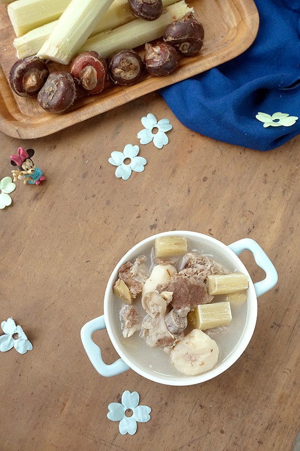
**Question:** Depth estimate for the peeled sugarcane segment located at (210, 315), please. A rough figure will do.
**Answer:** 57cm

**Question:** Depth of the minnie mouse figurine located at (26, 167) from the viewer? A rough figure will do.
**Answer:** 66cm

**Question:** distance from camera to the paper flower cutout located at (121, 410)? A rough figure will do.
**Answer:** 64cm

**Question:** What's the depth of the meat chunk located at (192, 281) in this frame? A rough figure will do.
**Answer:** 57cm

**Question:** How far from the camera would you say the white ceramic pot located at (230, 336) is? A rough figure will do.
**Answer:** 59cm

